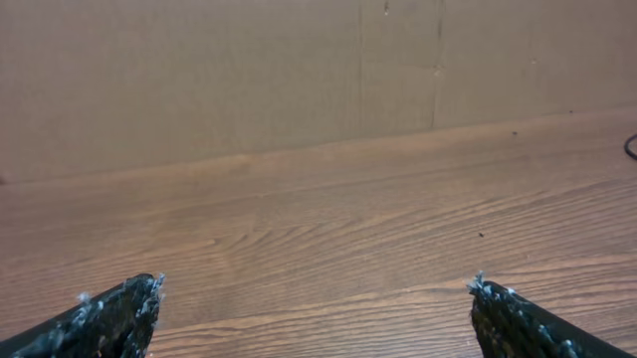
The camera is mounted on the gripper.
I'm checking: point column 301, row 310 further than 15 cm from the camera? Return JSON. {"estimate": true}
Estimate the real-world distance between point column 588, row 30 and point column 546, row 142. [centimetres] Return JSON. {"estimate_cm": 24.6}
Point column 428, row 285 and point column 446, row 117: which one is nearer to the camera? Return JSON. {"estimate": "point column 428, row 285"}
